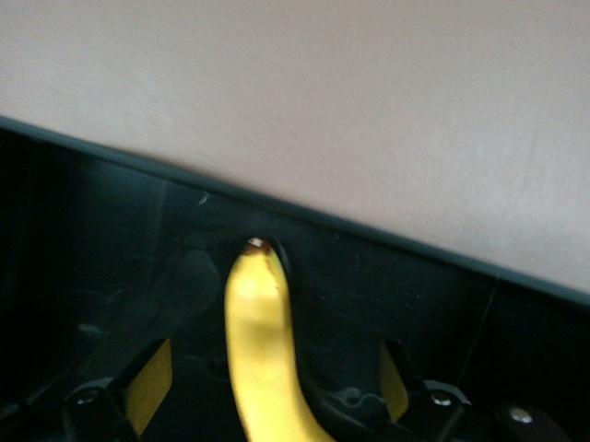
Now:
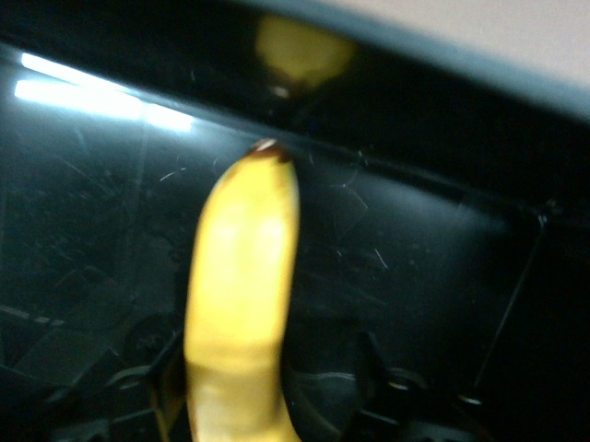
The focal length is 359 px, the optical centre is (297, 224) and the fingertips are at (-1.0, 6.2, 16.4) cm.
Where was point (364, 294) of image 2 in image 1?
[374, 326]
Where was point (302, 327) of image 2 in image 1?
[329, 350]
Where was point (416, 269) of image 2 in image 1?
[410, 309]
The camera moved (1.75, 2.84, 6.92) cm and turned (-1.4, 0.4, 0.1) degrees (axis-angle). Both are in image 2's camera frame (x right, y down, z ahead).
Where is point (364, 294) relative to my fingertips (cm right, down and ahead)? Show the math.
Match in image 1: (374, 326)
Lens distortion: small, but there's too little parallax to triangulate reliably
Estimated depth: about 15.9 cm
Right of the camera = (x - centre x) * depth / focal length = (364 - 297) * 15.9 / 359 = 3.0 cm
Down from the camera = (y - centre y) * depth / focal length = (294 - 224) * 15.9 / 359 = 3.1 cm
Offset = (right, down, depth) - fingertips = (3.0, 3.1, 15.9) - (-1.0, 6.2, 16.4) = (4.0, -3.1, -0.5) cm
Is that point where the fingertips would close? no
